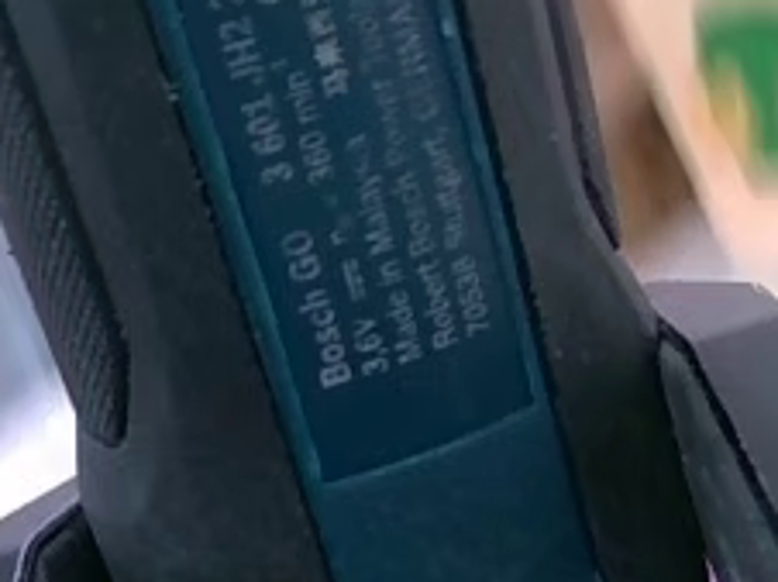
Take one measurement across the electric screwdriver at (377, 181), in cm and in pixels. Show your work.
True size ~ 3.0 cm
Opposite edges: (36, 299), (589, 108)
Size in pixels = sqrt((589 - 36)**2 + (299 - 108)**2) = 585 px
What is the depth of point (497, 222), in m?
0.066
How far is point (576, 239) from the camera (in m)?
0.069
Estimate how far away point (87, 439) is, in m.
0.075
